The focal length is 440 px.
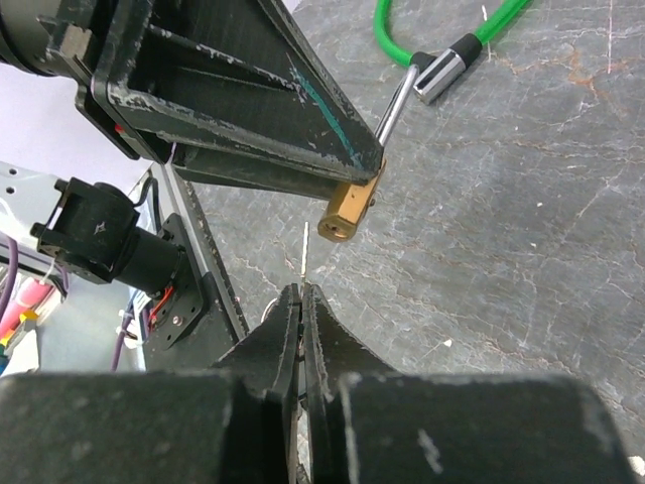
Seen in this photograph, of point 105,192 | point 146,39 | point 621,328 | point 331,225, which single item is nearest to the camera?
point 146,39

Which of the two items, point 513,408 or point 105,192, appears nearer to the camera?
point 513,408

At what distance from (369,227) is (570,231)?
139 mm

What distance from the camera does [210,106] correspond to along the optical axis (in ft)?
0.44

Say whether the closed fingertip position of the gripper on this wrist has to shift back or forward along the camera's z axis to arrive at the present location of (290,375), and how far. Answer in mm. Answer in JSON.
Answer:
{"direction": "back", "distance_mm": 74}

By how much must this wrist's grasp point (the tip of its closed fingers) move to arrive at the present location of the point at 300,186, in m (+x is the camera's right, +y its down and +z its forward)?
(-0.002, -0.039, 0.017)

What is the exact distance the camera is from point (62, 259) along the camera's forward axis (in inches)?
15.72

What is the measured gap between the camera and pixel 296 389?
0.278ft

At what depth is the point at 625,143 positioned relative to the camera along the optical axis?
241mm

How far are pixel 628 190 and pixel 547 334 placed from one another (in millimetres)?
86

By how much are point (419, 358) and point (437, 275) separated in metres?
0.05

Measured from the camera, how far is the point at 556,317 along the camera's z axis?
0.22m

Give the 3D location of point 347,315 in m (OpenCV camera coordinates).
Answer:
(0.017, 0.052, 0.313)

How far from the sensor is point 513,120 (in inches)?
11.64

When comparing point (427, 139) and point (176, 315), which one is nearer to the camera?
point (427, 139)

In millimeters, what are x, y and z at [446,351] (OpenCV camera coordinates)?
(72, 63, 253)

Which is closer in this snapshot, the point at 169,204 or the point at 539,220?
the point at 539,220

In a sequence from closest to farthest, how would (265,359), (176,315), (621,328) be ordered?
(265,359) → (621,328) → (176,315)

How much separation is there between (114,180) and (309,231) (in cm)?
49.6

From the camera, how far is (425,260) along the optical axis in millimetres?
291

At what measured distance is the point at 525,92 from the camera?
29.9 cm

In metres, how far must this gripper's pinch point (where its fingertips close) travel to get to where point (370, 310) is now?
0.16

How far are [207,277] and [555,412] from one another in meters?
0.44

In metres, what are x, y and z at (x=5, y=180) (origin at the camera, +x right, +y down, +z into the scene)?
(-0.278, -0.053, 0.368)

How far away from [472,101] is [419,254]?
4.96 inches

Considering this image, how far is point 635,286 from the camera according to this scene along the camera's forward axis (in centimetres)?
20.8

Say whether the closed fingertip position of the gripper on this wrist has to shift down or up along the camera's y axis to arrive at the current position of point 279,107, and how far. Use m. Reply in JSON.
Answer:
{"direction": "up", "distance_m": 0.060}
